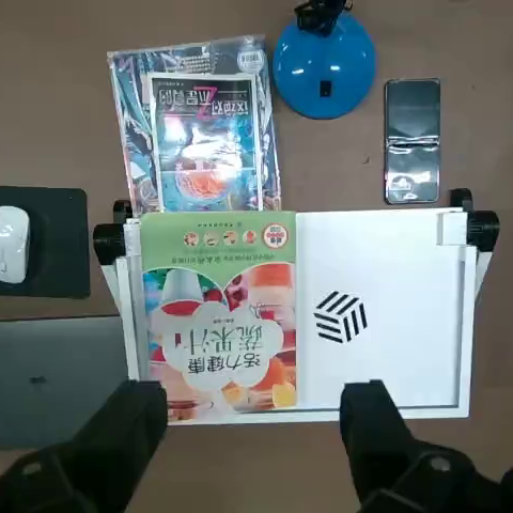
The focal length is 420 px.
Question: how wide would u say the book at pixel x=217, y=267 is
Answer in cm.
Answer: 16.6 centimetres

